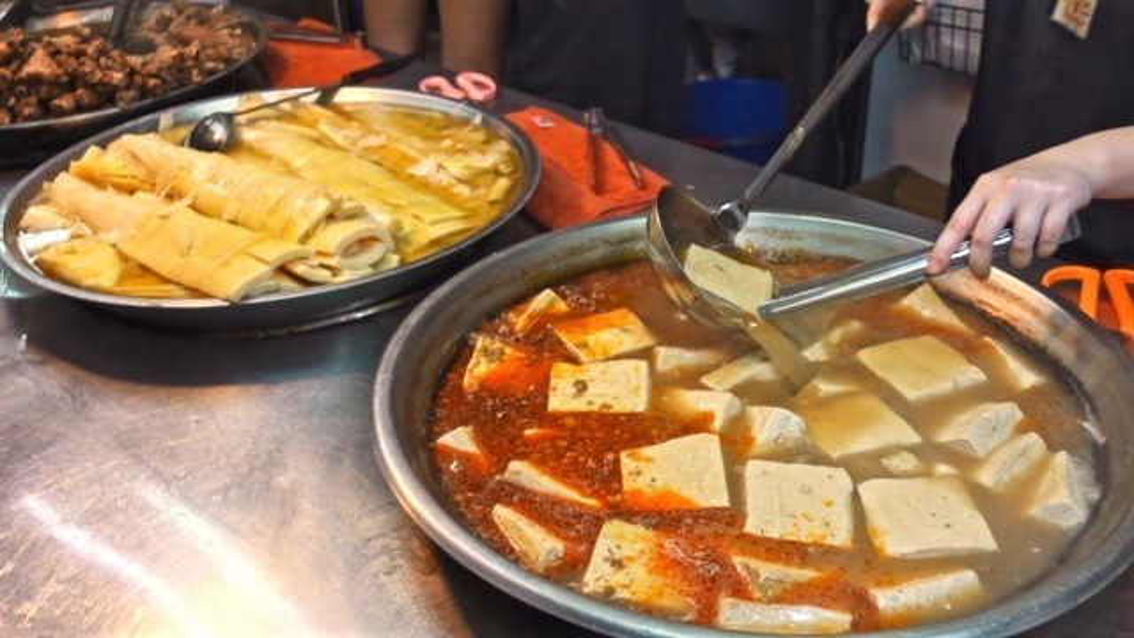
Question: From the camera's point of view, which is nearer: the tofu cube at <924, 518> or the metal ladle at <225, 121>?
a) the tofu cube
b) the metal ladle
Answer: a

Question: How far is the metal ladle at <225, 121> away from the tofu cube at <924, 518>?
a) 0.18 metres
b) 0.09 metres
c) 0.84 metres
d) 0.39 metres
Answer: c

